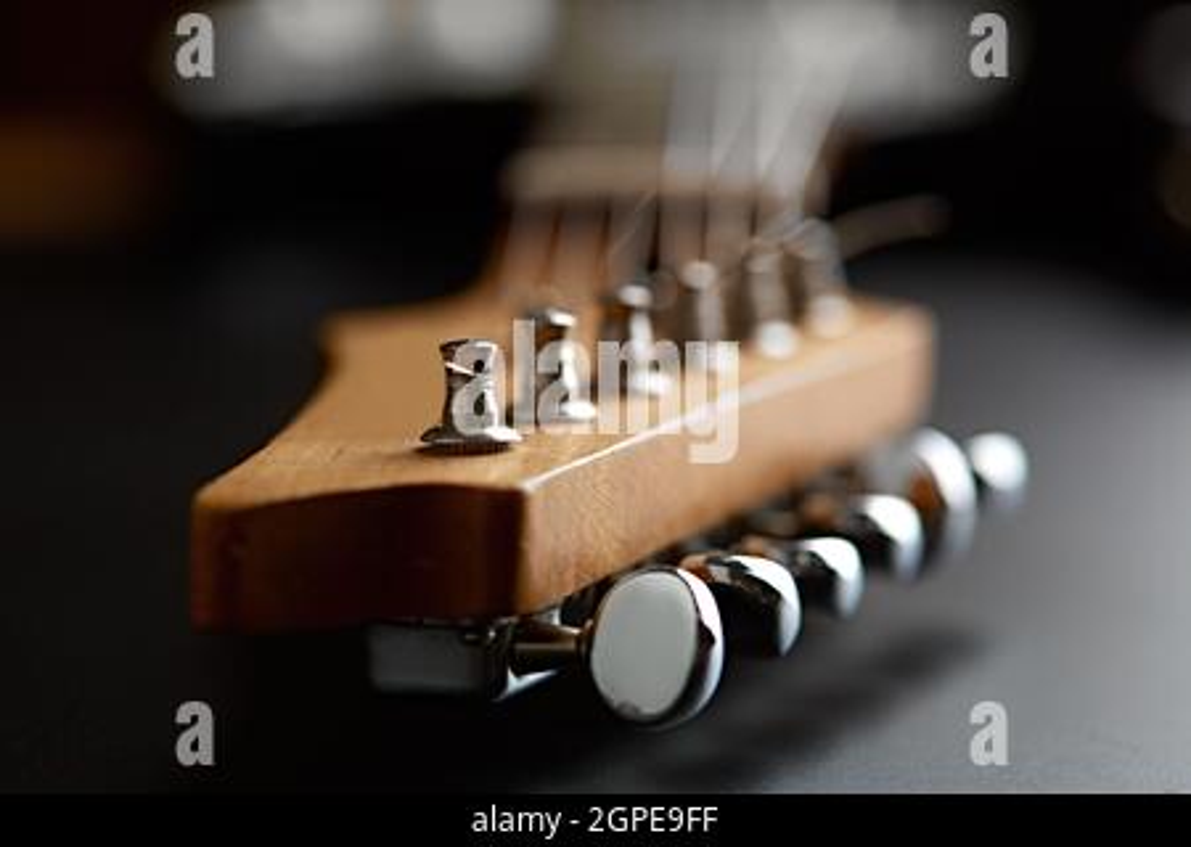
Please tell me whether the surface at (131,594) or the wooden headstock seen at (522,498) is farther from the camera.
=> Probably the surface at (131,594).
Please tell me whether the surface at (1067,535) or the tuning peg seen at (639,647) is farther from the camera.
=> Probably the surface at (1067,535).
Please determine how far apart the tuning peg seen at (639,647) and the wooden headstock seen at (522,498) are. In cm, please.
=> My estimate is 2.2 cm.
